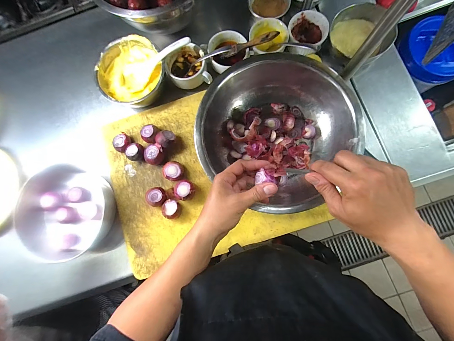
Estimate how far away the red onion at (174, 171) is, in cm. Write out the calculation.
Endpoints: (162, 171), (184, 171)
Real span ≈ 5.2 cm
Span in the image = 184 - 162 = 22 px
Focal length ≈ 210 px
Depth = focal length * real span / span in the image = 210 * 5.2 / 22 = 49.6 cm
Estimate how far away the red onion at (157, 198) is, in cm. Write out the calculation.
Endpoints: (145, 196), (166, 196)
Real span ≈ 5.0 cm
Span in the image = 166 - 145 = 21 px
Depth = focal length * real span / span in the image = 210 * 5.0 / 21 = 50.0 cm
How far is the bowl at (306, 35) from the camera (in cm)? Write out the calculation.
Endpoints: (307, 10), (307, 54)
Real span ≈ 11.3 cm
Span in the image = 54 - 10 = 44 px
Depth = focal length * real span / span in the image = 210 * 11.3 / 44 = 53.9 cm
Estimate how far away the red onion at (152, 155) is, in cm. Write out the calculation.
Endpoints: (154, 143), (154, 165)
Real span ≈ 5.3 cm
Span in the image = 165 - 143 = 22 px
Depth = focal length * real span / span in the image = 210 * 5.3 / 22 = 50.6 cm
